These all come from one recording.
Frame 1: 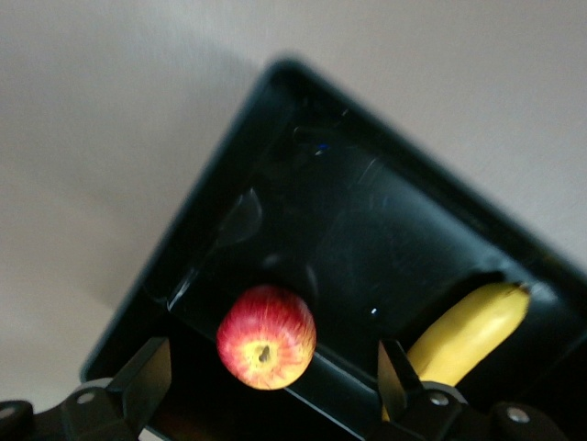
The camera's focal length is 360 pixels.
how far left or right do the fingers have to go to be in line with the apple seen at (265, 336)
left 11 millimeters
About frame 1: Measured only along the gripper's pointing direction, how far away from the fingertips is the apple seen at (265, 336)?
78 millimeters
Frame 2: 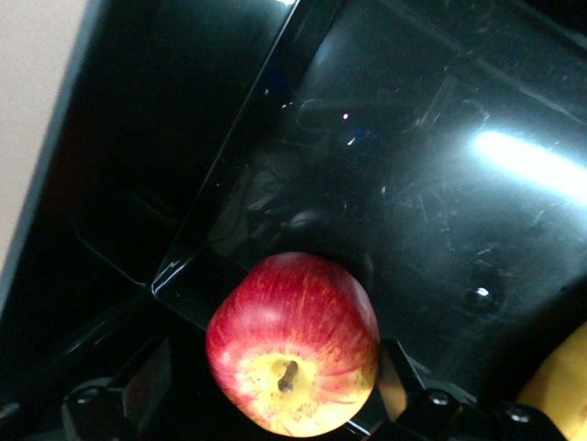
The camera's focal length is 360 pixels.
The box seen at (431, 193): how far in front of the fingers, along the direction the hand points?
12 millimeters
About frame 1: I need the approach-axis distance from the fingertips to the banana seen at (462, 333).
96 millimeters
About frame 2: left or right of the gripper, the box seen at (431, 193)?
right
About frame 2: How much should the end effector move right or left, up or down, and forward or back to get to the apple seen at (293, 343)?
right 9 millimeters, up 23 millimeters, back 35 millimeters
